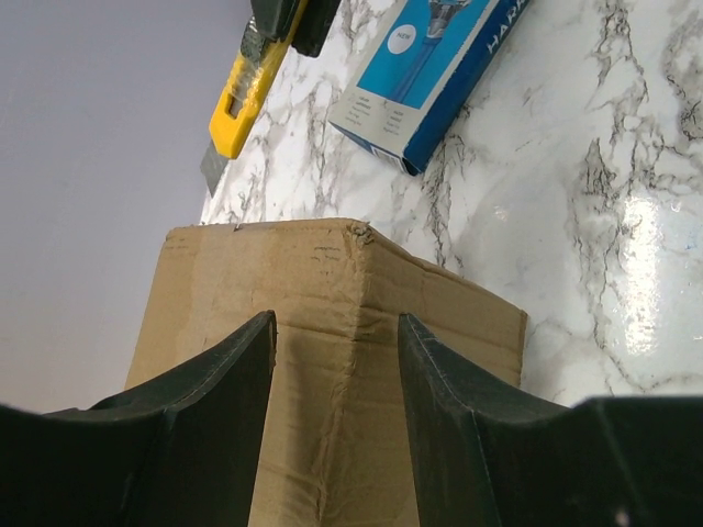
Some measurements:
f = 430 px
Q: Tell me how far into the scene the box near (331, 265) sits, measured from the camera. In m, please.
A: 0.155 m
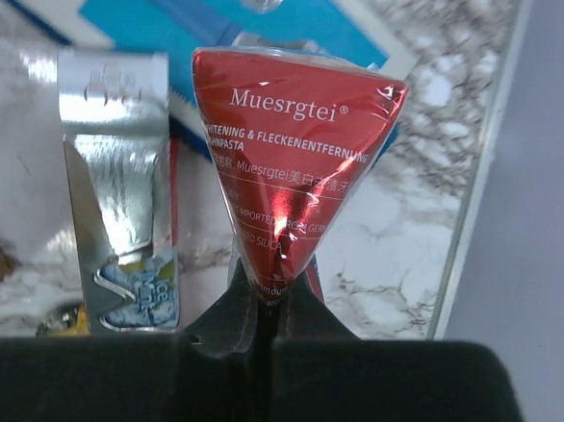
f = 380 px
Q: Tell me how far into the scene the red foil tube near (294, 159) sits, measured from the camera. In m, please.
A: 0.091 m
